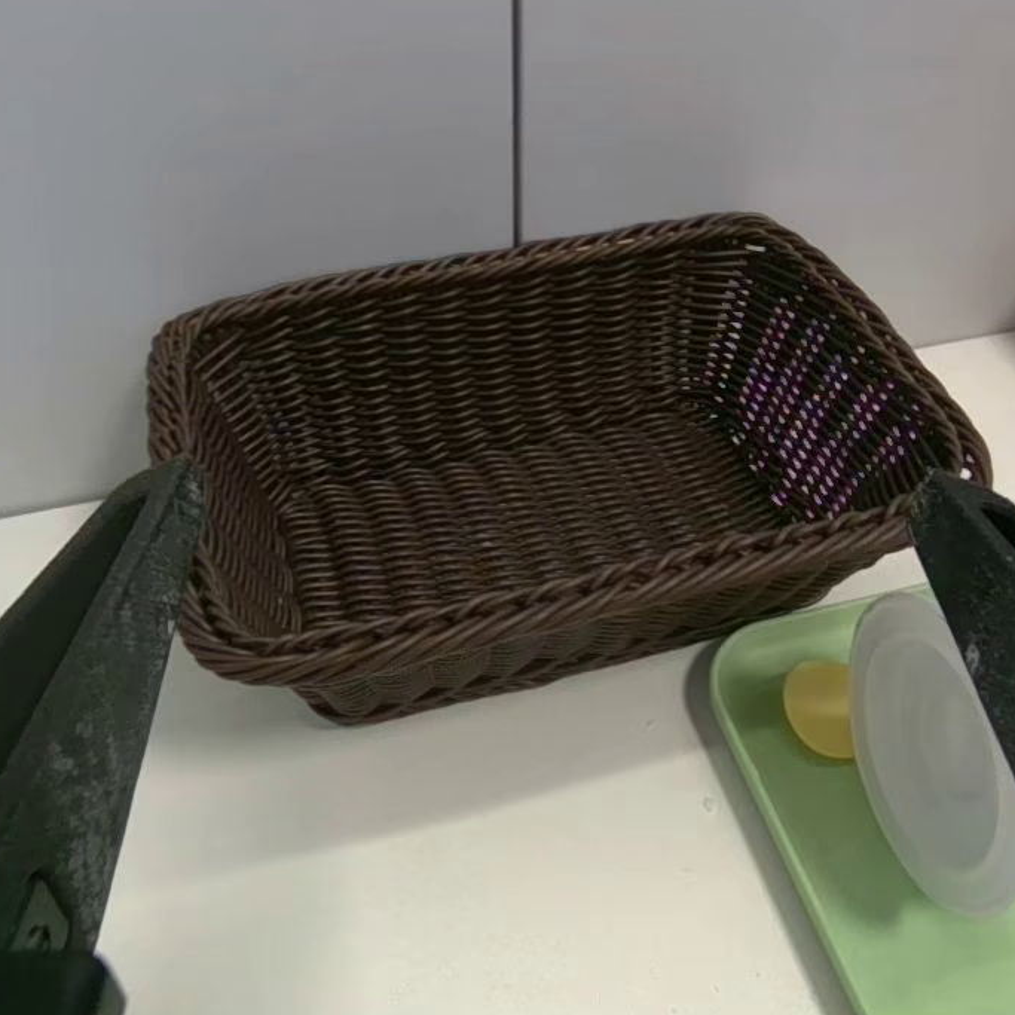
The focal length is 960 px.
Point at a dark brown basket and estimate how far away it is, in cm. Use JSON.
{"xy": [565, 448], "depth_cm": 48.6}
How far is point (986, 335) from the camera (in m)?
0.559
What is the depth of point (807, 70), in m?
0.413
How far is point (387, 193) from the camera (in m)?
0.407
